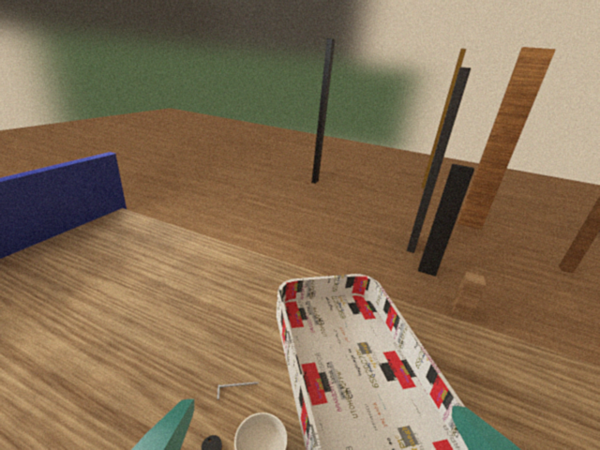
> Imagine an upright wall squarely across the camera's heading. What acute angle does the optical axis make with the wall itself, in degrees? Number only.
62
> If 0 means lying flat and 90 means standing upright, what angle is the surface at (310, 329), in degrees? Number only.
0
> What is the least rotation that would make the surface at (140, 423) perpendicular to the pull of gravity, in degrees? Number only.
0
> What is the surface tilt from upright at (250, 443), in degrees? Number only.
90
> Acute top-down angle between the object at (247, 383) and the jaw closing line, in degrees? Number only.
9
